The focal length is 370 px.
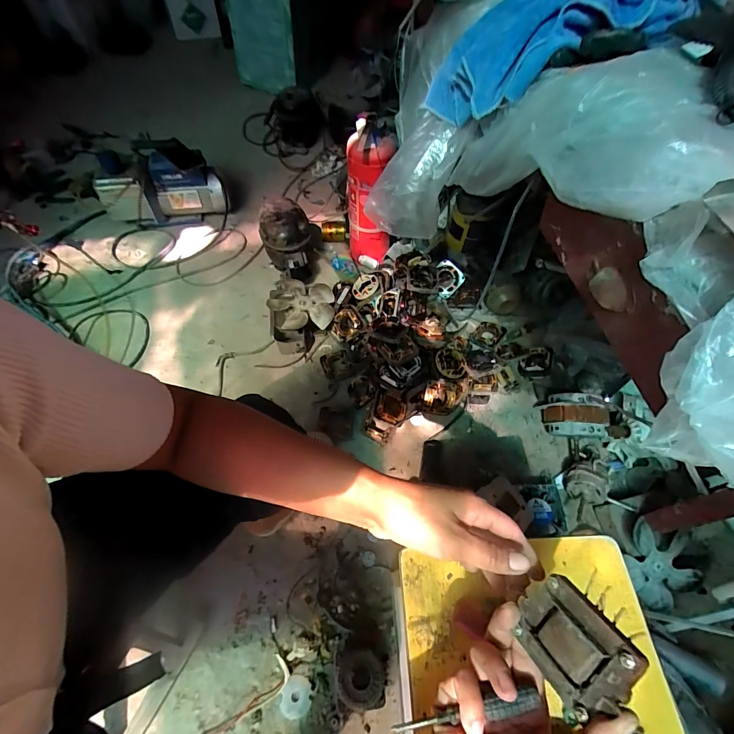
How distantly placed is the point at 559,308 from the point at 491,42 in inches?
27.89

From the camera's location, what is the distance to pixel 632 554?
0.742m

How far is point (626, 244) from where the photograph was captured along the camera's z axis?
35.6 cm

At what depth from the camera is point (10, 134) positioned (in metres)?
1.286

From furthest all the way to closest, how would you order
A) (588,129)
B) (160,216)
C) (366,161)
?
(160,216), (366,161), (588,129)

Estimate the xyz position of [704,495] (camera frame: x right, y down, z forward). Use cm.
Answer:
(57.7, 22.0, 63.3)

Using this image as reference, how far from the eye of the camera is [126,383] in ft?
1.002

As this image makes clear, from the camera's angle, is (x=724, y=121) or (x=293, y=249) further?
(x=293, y=249)

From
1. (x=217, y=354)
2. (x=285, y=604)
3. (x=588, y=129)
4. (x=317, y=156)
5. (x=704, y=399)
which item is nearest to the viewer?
(x=704, y=399)

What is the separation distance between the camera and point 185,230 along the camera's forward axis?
1216 mm

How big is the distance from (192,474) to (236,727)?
23.67 inches

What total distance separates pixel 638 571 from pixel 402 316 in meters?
0.720

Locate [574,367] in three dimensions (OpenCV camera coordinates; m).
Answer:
(0.552, 0.001, 0.985)

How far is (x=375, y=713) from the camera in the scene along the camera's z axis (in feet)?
2.148

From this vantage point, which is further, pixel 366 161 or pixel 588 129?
pixel 366 161

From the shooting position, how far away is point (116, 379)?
0.296 m

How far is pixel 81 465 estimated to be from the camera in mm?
280

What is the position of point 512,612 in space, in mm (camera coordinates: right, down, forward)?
(107, 180, 272)

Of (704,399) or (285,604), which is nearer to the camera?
(704,399)

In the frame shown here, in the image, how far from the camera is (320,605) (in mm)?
728

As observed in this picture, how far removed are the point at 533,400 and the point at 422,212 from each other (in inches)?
23.34

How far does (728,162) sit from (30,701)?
605 mm

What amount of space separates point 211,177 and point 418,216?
83.0cm
